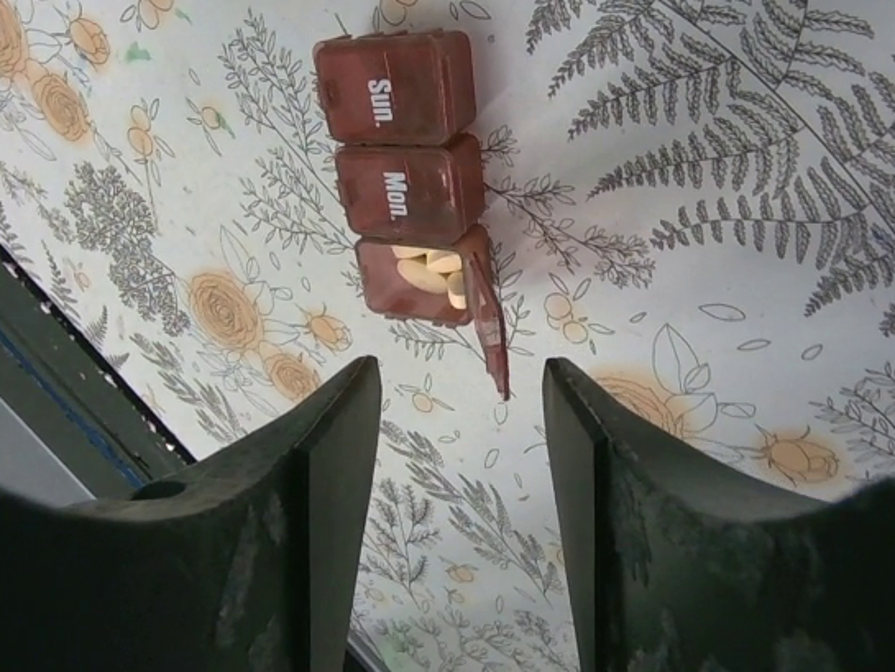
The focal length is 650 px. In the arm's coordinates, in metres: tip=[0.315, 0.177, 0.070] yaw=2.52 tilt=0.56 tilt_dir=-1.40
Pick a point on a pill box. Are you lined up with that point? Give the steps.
Pill box: pixel (398, 87)
Spot straight below the gripper: (543, 262)
Error right in the picture: about -0.035 m
Error up in the picture: about 0.055 m
Picture right, in the arm's axes = (cos(yaw), sin(yaw)) = (cos(2.52), sin(2.52)) = (-0.813, 0.582)
Picture up, in the arm's axes = (-sin(yaw), cos(yaw)) = (-0.582, -0.813)
Move = error right * picture right + error up * picture up = -0.035 * (-0.813, 0.582) + 0.055 * (-0.582, -0.813) = (-0.004, -0.065) m
New position = tip + move = (0.315, 0.177) + (-0.004, -0.065) = (0.311, 0.112) m
Length of the move = sqrt((-0.004)^2 + (-0.065)^2) = 0.065 m
Lined up (within 0.02 m)? 0.065 >= 0.02, so no
